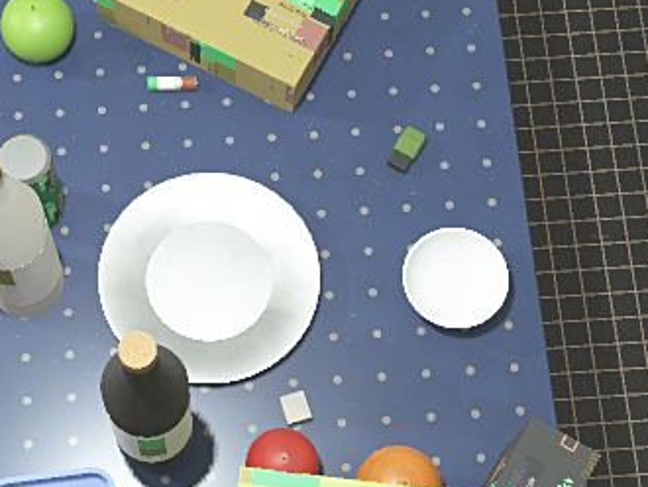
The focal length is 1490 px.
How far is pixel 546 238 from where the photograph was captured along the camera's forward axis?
91.11 inches

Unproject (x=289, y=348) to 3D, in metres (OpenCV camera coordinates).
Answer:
(-0.033, 0.103, 1.453)

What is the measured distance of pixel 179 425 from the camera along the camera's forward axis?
1.295 m

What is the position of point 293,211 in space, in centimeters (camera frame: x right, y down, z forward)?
(-3.1, -3.3, 150.1)

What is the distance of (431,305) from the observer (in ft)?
4.891

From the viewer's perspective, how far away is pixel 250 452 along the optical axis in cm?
138.6

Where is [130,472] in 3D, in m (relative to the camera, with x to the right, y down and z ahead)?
(-0.186, 0.221, 1.419)

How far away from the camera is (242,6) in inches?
59.94

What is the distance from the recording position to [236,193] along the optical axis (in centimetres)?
150.7

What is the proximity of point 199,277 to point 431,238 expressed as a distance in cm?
23.4

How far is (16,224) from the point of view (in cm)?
127.0

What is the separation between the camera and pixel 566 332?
2.265m

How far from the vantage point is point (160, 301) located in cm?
147.4
